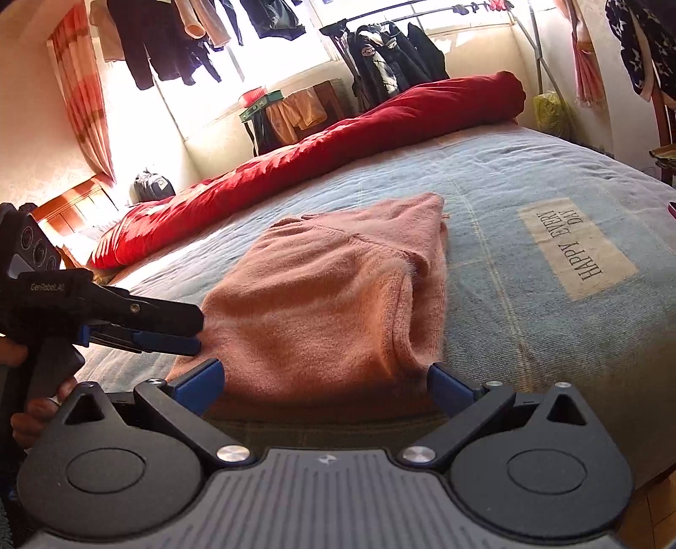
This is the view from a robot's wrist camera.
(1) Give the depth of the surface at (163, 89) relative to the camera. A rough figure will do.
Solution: I'd estimate 226 centimeters.
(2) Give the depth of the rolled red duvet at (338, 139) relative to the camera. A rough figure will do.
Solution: I'd estimate 82 centimeters.
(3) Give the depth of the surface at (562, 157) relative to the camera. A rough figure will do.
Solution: I'd estimate 38 centimeters.
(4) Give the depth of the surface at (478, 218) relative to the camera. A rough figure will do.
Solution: I'd estimate 33 centimeters.
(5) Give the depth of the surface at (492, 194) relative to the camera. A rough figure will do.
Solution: I'd estimate 36 centimeters.
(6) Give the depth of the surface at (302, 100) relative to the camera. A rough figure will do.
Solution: I'd estimate 172 centimeters.
